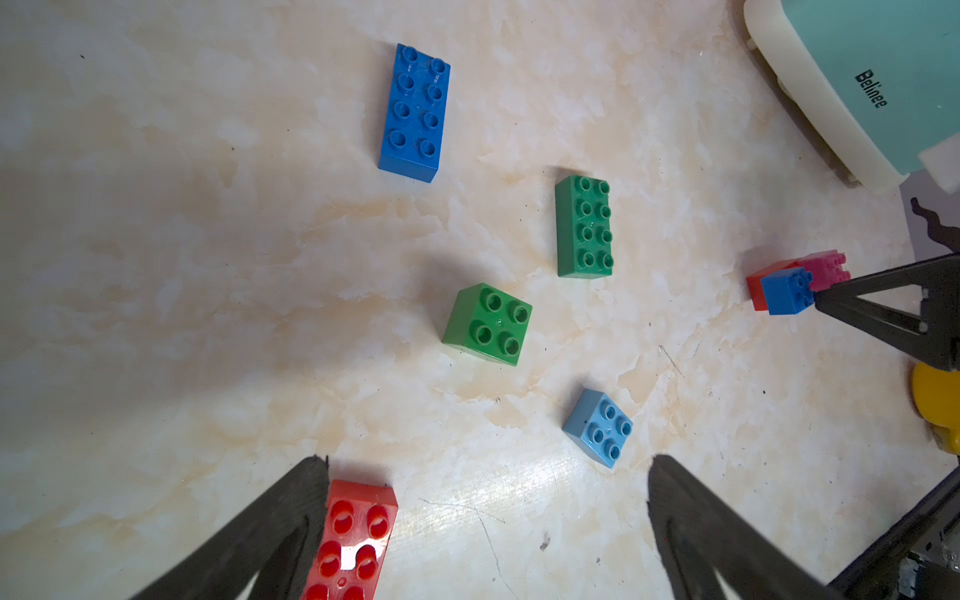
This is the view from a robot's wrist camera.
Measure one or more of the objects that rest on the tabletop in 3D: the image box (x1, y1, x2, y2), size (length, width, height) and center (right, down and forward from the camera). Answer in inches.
1. green toy brick: [442, 283, 532, 366], [1.4, 1.2, 1.7], [0.0, 0.5, 7.3] in
2. light blue toy brick: [562, 390, 632, 468], [1.3, 1.3, 0.9], [3.0, 3.1, 8.7] in
3. green toy brick: [555, 175, 614, 278], [2.4, 1.3, 0.9], [2.7, -1.8, 9.0] in

